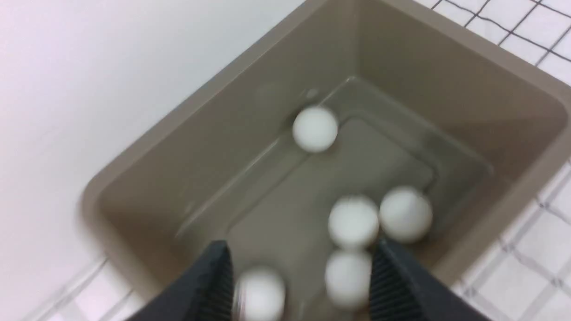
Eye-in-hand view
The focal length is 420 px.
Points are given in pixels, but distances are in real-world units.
Any idea how far the spot at (335, 58) is from the spot at (255, 126)?
Best guess: 0.096 metres.

How far is the spot at (131, 152) located from the spot at (508, 81)?
Roughly 0.270 metres in a straight line.

So is the spot at (335, 58) further from the camera than 0.17 metres, would you say?
Yes

